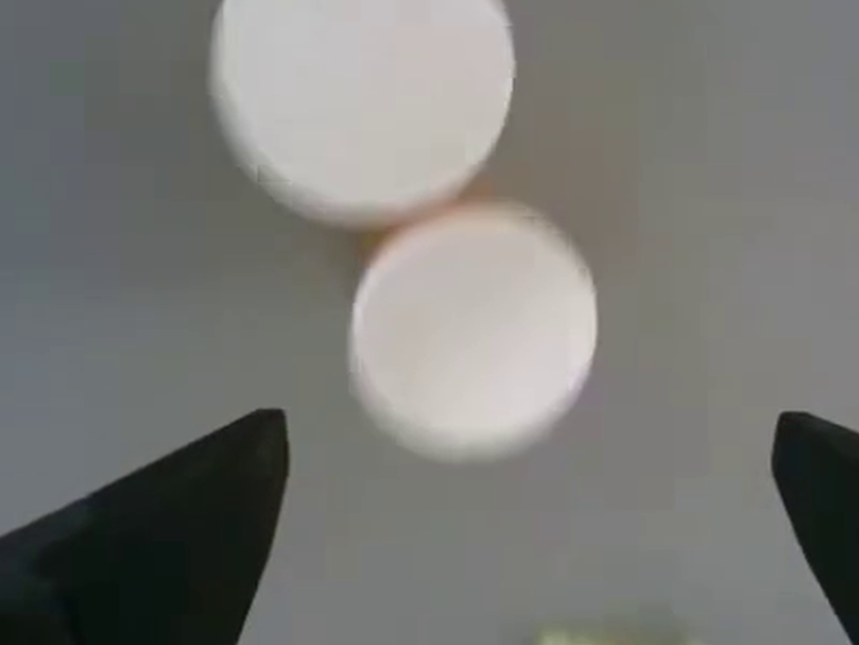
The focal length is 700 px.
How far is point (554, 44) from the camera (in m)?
0.200
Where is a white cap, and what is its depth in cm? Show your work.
Pixel: (362, 48)
Edge pixels: (213, 74), (513, 74)
Size in the image = 513 - 213 = 300 px
Physical size ≈ 5.2 cm
Distance from the camera = focal length * physical size / size in the image = 700 * 5.2 / 300 = 12.1 cm
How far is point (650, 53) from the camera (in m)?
0.206
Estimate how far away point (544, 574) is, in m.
0.276
